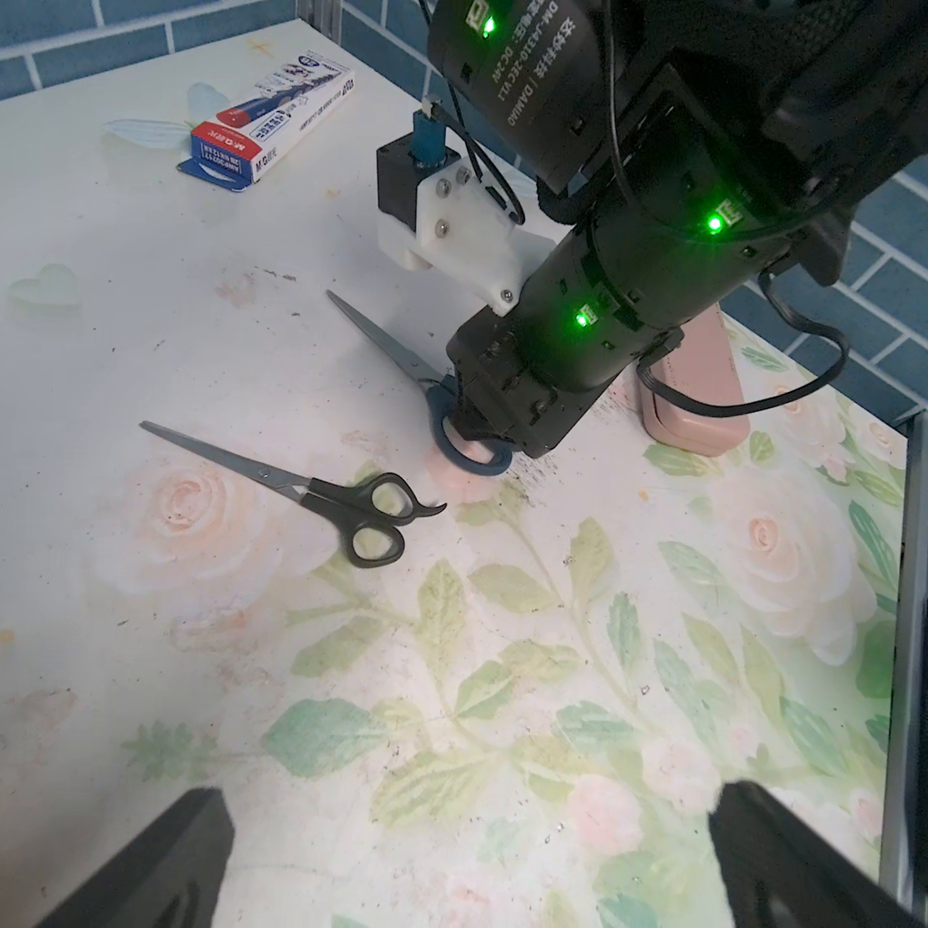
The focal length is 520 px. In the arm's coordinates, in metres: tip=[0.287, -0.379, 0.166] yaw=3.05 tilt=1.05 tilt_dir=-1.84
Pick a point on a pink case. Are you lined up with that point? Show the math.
Pink case: at (695, 369)
Where the gripper would land if it went straight down: (369, 816)
Offset right in the image ≈ 0.198 m
Offset up in the image ≈ 0.253 m
Image right, in the arm's axes = (cos(yaw), sin(yaw)) = (cos(3.05), sin(3.05)) = (-0.996, 0.091)
Image up, in the arm's axes = (-sin(yaw), cos(yaw)) = (-0.091, -0.996)
Move = offset right * image right + offset up * image up = 0.198 * (-0.996, 0.091) + 0.253 * (-0.091, -0.996) = (-0.220, -0.234) m
New position = tip + move = (0.287, -0.379) + (-0.220, -0.234) = (0.067, -0.613) m
Distance to move = sqrt((-0.220)^2 + (-0.234)^2) = 0.321 m
Lined up (within 0.02 m)? 0.321 >= 0.02, so no
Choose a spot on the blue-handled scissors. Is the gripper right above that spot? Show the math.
Blue-handled scissors: at (437, 384)
Where the gripper would land if it went straight down: (369, 816)
Offset right in the image ≈ 0.021 m
Offset up in the image ≈ 0.225 m
Image right, in the arm's axes = (cos(yaw), sin(yaw)) = (cos(3.05), sin(3.05)) = (-0.996, 0.091)
Image up, in the arm's axes = (-sin(yaw), cos(yaw)) = (-0.091, -0.996)
Move = offset right * image right + offset up * image up = 0.021 * (-0.996, 0.091) + 0.225 * (-0.091, -0.996) = (-0.041, -0.222) m
New position = tip + move = (0.287, -0.379) + (-0.041, -0.222) = (0.246, -0.601) m
Distance to move = sqrt((-0.041)^2 + (-0.222)^2) = 0.226 m
Lined up (within 0.02 m)? 0.226 >= 0.02, so no
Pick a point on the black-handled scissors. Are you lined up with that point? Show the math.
Black-handled scissors: at (349, 507)
Where the gripper would land if it went straight down: (369, 816)
Offset right in the image ≈ -0.024 m
Offset up in the image ≈ 0.133 m
Image right, in the arm's axes = (cos(yaw), sin(yaw)) = (cos(3.05), sin(3.05)) = (-0.996, 0.091)
Image up, in the arm's axes = (-sin(yaw), cos(yaw)) = (-0.091, -0.996)
Move = offset right * image right + offset up * image up = -0.024 * (-0.996, 0.091) + 0.133 * (-0.091, -0.996) = (0.012, -0.135) m
New position = tip + move = (0.287, -0.379) + (0.012, -0.135) = (0.299, -0.514) m
Distance to move = sqrt(0.012^2 + (-0.135)^2) = 0.136 m
Lined up (within 0.02 m)? 0.136 >= 0.02, so no
